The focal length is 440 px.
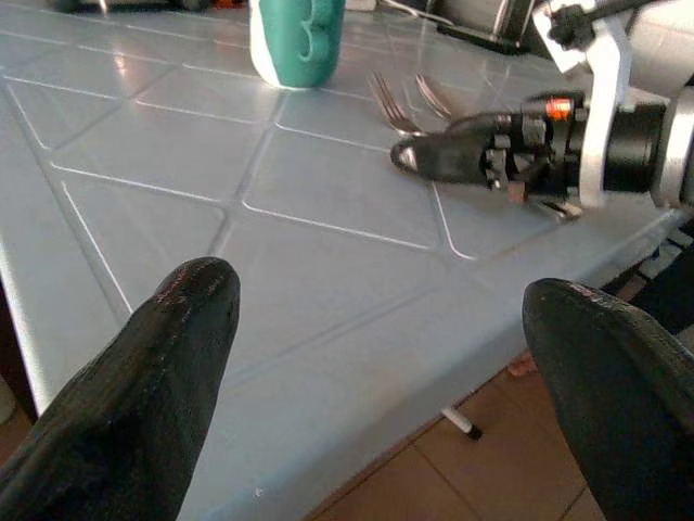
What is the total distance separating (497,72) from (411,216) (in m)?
0.42

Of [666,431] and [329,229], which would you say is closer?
[666,431]

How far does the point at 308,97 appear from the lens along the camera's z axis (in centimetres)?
36.8

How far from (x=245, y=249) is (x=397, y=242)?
7.2 cm

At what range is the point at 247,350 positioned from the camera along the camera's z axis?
151mm

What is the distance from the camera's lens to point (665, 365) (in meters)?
0.07

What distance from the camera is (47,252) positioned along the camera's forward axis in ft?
0.58

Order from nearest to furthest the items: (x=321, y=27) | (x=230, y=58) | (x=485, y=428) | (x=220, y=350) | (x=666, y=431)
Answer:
(x=666, y=431)
(x=220, y=350)
(x=321, y=27)
(x=230, y=58)
(x=485, y=428)

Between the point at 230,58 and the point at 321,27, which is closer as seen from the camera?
the point at 321,27

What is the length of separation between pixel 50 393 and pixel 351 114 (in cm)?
28.4

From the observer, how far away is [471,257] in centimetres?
21.3

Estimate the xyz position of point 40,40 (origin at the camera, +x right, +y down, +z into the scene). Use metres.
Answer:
(-0.285, -0.205, 0.406)

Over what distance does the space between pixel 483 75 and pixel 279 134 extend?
0.34 m

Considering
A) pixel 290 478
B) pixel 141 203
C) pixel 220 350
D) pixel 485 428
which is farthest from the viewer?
pixel 485 428

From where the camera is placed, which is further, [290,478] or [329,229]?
[329,229]

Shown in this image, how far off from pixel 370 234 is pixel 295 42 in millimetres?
211

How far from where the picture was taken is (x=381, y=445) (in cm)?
14.6

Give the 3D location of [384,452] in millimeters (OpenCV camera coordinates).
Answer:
(12, 66, 153)

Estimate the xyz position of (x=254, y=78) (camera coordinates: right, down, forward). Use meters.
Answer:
(-0.084, -0.163, 0.390)

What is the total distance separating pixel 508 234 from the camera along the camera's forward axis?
0.765ft

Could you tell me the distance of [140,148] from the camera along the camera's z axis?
261mm

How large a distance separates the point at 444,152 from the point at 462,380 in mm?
137

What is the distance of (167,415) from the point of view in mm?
65
